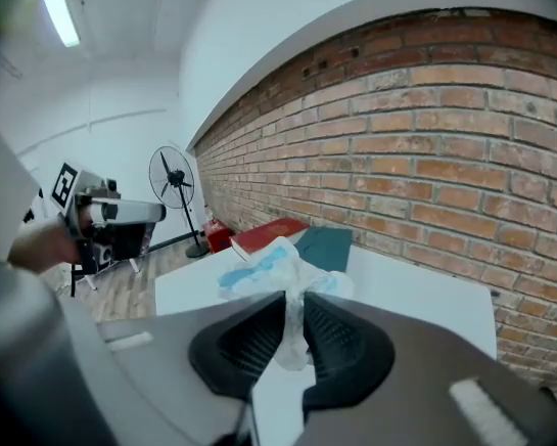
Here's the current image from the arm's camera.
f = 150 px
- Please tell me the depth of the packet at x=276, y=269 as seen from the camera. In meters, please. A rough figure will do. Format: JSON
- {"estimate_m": 0.14}
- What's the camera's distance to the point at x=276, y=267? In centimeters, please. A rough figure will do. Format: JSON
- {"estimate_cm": 14}
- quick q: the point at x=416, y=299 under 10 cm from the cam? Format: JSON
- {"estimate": false}
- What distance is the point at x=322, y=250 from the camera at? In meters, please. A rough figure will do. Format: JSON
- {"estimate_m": 0.39}
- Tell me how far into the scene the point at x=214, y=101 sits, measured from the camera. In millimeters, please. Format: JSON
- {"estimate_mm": 764}
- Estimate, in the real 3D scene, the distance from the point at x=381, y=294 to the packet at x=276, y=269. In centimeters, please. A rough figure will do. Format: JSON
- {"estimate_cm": 31}
